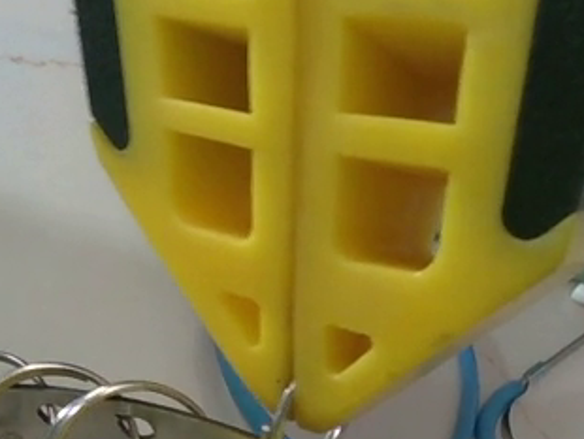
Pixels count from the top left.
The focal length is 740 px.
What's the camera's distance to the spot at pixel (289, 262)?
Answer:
I'd say 7.2 cm.
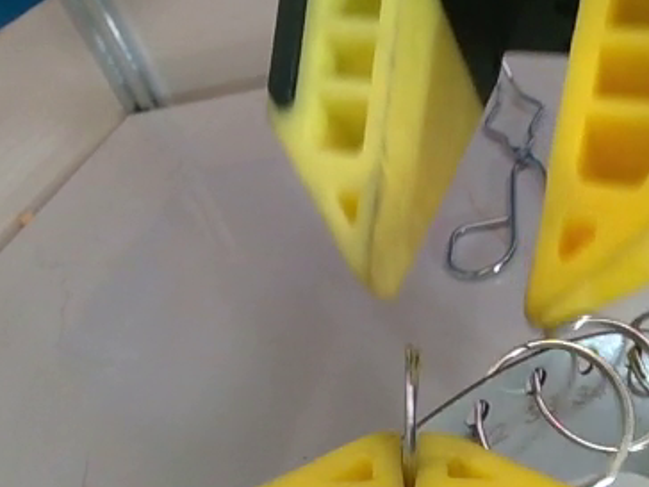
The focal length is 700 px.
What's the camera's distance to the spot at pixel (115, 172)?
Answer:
I'd say 64.5 cm.
